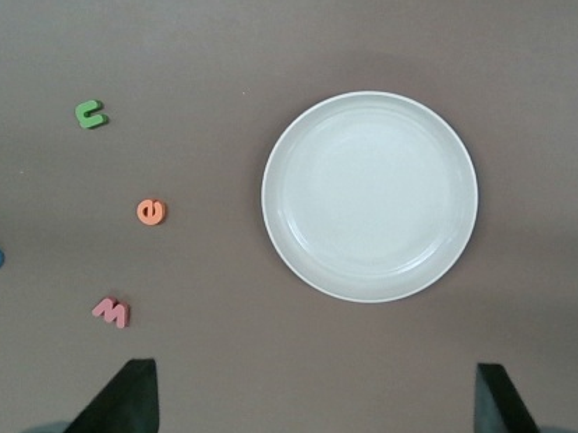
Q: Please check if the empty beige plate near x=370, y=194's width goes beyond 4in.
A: Yes
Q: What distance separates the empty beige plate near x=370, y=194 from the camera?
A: Looking through the camera, the empty beige plate near x=370, y=194 is about 20.3in away.
